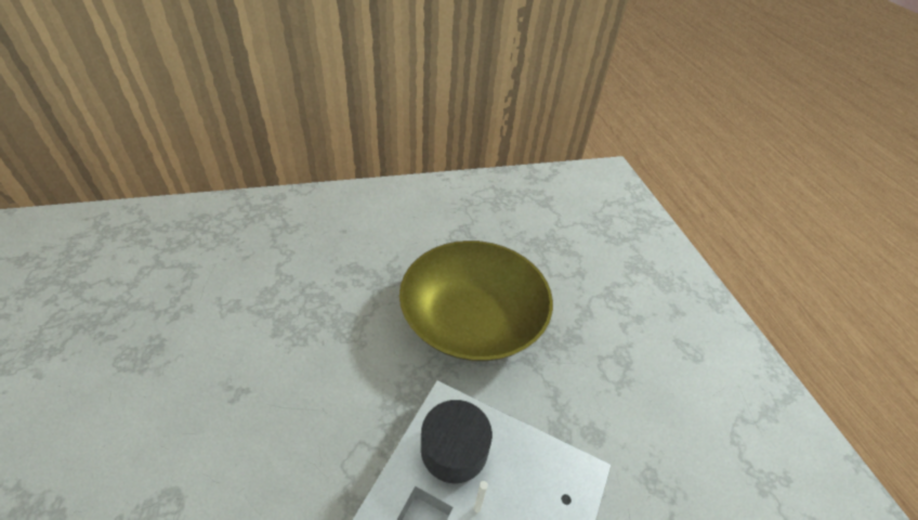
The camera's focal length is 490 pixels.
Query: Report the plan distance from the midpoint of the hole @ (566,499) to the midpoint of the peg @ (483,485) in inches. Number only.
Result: 2.3
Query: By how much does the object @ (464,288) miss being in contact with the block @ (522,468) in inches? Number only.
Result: 0.8
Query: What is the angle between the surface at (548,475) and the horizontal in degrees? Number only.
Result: 0
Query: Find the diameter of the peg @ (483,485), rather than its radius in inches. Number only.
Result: 0.2
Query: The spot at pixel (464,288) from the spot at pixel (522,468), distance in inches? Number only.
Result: 7.0
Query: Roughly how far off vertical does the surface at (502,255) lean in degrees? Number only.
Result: 29
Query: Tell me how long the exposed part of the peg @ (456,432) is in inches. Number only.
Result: 1.0
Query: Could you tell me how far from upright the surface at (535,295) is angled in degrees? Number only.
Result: 39
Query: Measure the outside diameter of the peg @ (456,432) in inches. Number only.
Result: 1.8
